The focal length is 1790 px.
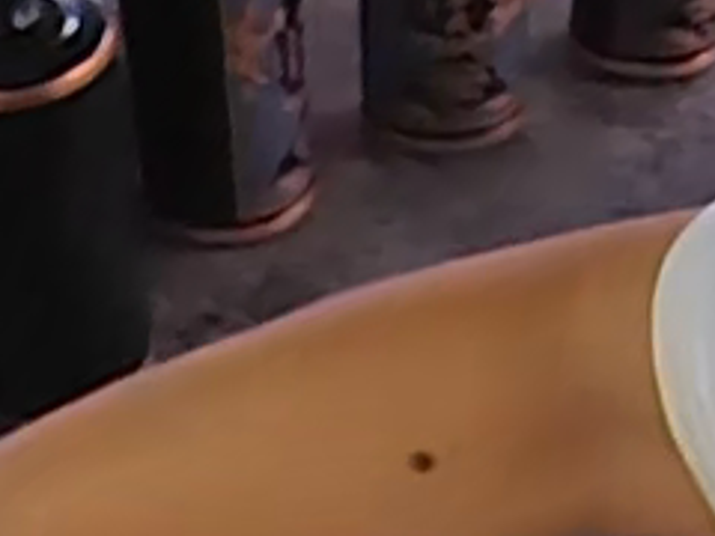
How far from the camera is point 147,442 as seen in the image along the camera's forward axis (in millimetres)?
390

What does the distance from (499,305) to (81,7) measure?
31.4cm

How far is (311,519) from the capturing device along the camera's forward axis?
0.384m

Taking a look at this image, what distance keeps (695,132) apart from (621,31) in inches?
2.55

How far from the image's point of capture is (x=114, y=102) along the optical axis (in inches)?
28.92

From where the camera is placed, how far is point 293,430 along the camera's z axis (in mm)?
384

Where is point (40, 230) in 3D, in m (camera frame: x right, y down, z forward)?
(-0.134, -0.016, 0.754)

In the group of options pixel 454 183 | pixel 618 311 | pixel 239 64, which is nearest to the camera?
pixel 618 311

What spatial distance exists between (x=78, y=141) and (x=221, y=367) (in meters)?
0.357

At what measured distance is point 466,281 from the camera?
1.275 feet

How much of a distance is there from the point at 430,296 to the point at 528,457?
40 mm

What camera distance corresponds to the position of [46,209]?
0.750 meters

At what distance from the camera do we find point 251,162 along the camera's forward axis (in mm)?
770

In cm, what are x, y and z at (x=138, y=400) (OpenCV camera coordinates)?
(-4.8, 2.9, 39.7)

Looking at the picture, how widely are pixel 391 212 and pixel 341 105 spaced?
9.8 cm

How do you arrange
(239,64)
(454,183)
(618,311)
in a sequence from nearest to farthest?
1. (618,311)
2. (239,64)
3. (454,183)

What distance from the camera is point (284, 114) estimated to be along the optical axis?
2.485 feet

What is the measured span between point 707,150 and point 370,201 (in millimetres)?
163

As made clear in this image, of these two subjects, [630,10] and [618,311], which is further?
[630,10]

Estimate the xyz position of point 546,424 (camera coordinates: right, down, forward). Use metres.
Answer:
(0.040, 0.033, 0.378)

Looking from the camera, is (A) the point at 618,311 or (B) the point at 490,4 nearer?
(A) the point at 618,311

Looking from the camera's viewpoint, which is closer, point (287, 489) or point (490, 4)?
point (287, 489)

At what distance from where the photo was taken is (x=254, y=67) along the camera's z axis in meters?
0.737
